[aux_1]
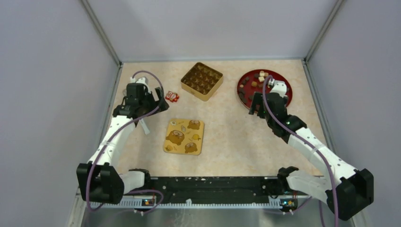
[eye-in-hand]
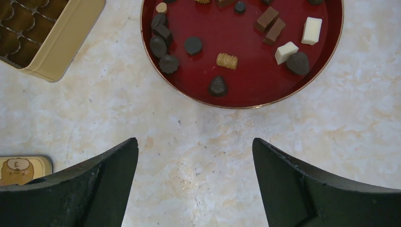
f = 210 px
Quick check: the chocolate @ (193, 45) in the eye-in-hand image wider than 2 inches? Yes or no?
No
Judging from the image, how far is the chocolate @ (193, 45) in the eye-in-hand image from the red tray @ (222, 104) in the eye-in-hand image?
Approx. 4.1 inches
